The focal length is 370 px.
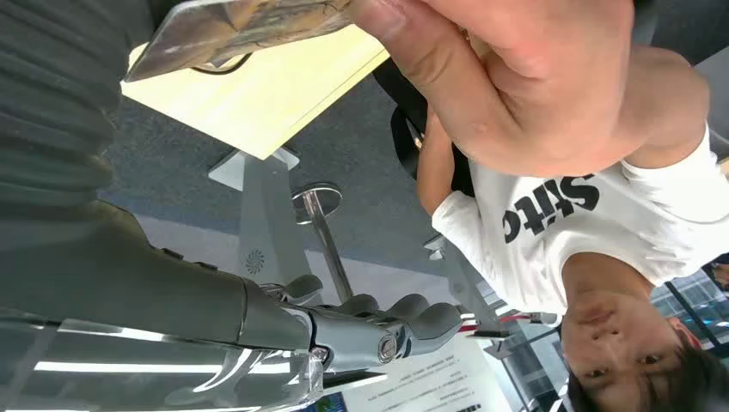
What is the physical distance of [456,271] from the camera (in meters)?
3.44
